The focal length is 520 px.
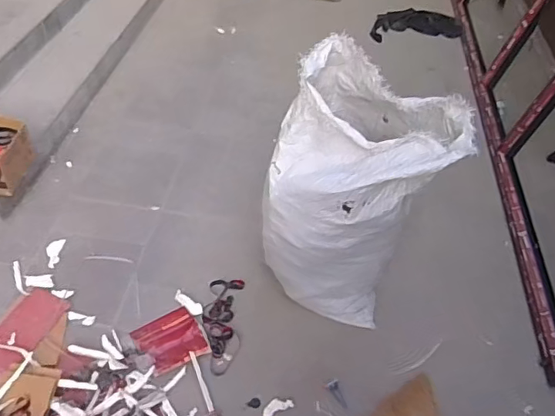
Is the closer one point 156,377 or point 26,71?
point 156,377

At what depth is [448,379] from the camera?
5.902 ft

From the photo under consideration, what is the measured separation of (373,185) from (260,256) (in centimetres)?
71.0

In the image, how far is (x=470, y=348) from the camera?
1859 millimetres

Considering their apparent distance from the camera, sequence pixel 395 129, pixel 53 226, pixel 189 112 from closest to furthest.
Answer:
pixel 395 129, pixel 53 226, pixel 189 112

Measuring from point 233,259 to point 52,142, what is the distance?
1.052 meters

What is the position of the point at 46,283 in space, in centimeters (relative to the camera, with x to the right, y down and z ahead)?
(-83.2, 27.4, 186.4)

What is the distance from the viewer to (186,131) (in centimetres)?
256.4

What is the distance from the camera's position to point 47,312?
5.804 feet

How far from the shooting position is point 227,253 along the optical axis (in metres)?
2.017

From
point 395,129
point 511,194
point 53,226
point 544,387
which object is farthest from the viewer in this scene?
point 511,194

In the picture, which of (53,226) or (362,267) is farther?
(53,226)

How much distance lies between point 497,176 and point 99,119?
6.335ft

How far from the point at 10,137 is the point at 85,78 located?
28.86 inches

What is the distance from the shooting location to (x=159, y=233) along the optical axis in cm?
206.8

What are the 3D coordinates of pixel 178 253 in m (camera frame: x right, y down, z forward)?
(-0.392, 0.182, 2.048)

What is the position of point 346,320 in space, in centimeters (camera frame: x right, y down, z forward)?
(25.2, 41.3, 189.3)

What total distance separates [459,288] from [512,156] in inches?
33.58

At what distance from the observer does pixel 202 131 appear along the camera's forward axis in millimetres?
2544

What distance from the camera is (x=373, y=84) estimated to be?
1.499m

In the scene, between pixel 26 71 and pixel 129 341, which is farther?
pixel 26 71

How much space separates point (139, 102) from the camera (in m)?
2.663

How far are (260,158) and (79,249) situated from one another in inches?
32.42
